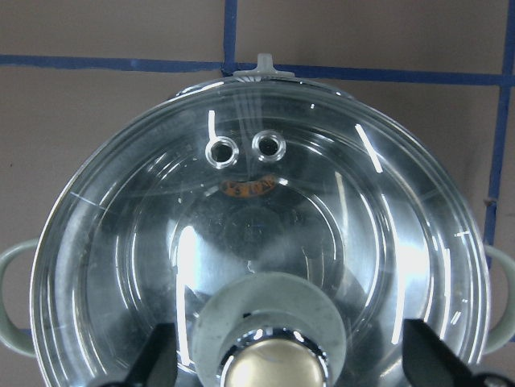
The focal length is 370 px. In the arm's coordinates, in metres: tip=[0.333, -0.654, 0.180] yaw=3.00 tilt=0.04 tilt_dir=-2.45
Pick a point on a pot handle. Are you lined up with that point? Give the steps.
Pot handle: pixel (18, 342)
Spot straight below the gripper: (287, 331)
Error right in the image ≈ -0.145 m
Error up in the image ≈ -0.024 m
Image right, in the arm's axes = (cos(yaw), sin(yaw)) = (cos(3.00), sin(3.00)) = (-0.990, 0.141)
Image up, in the arm's axes = (-sin(yaw), cos(yaw)) = (-0.141, -0.990)
Move = error right × image right + error up × image up = -0.145 × (-0.990, 0.141) + (-0.024) × (-0.141, -0.990) = (0.147, 0.003) m
New position = tip + move = (0.333, -0.654) + (0.147, 0.003) = (0.480, -0.651) m
Length of the move = √(0.147² + 0.003²) = 0.147 m
Lined up (within 0.02 m)? 0.147 ≥ 0.02, so no
